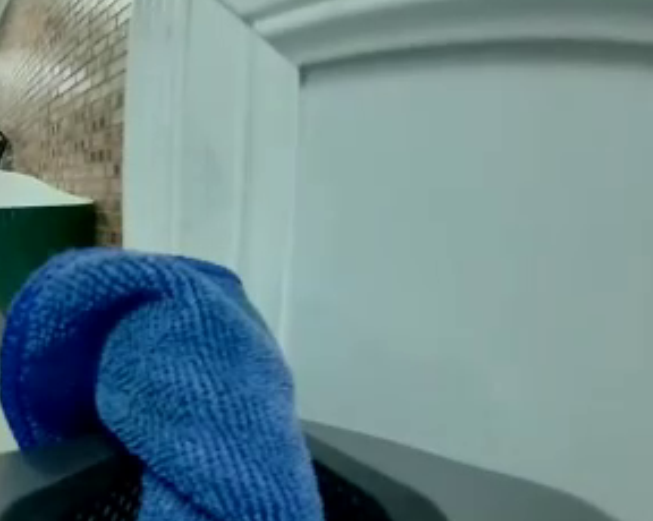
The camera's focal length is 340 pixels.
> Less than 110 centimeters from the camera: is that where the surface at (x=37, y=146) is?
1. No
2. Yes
1.
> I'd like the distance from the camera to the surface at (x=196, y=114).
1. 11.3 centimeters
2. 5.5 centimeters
1.
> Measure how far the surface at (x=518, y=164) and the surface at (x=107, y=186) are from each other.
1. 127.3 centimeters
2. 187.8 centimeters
1.
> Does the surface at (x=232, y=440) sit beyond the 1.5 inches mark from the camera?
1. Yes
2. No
1.
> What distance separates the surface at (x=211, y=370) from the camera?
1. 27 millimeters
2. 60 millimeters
2.
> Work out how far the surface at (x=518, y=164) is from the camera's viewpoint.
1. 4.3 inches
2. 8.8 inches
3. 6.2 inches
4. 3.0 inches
4.
